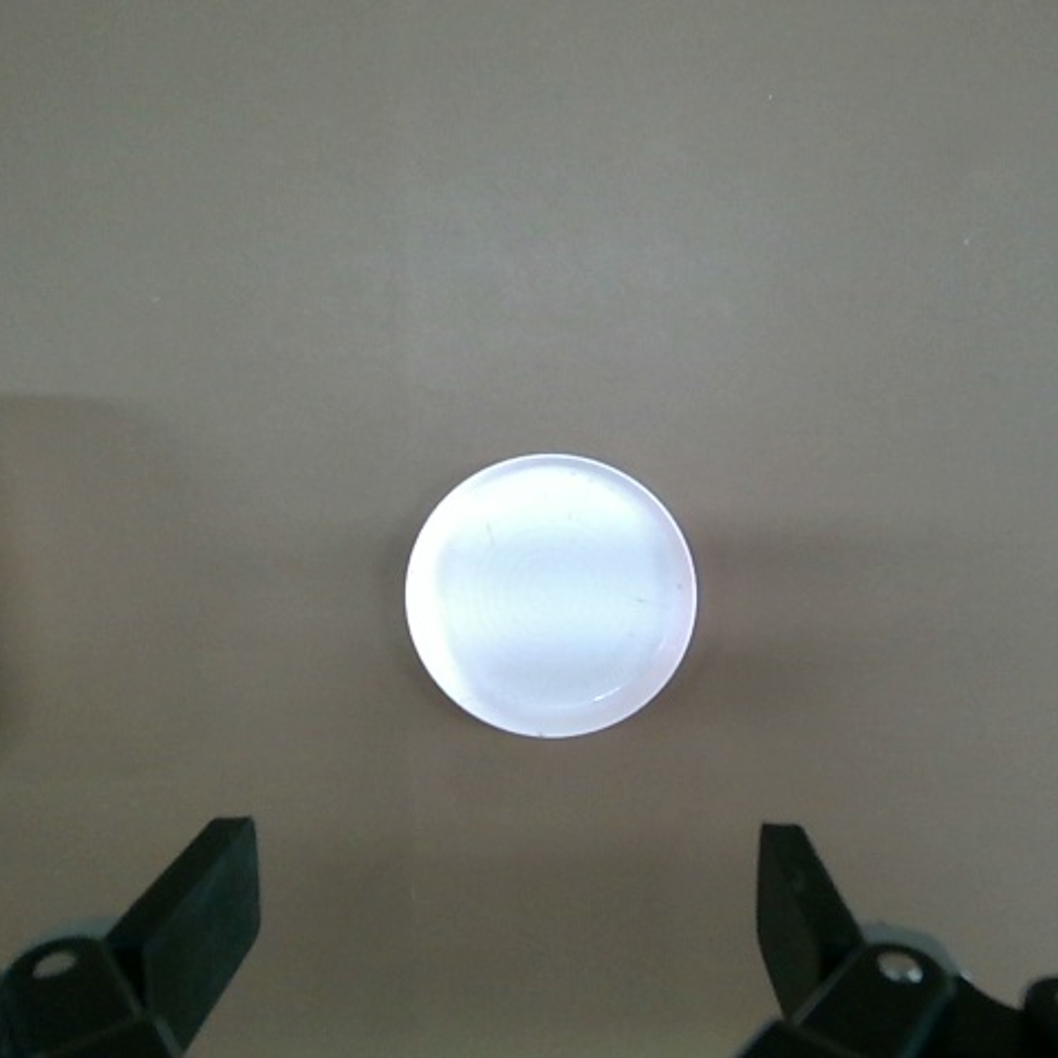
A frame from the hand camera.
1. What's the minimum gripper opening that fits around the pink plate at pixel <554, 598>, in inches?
7.3 in
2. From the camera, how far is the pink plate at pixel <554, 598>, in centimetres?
56.1 cm
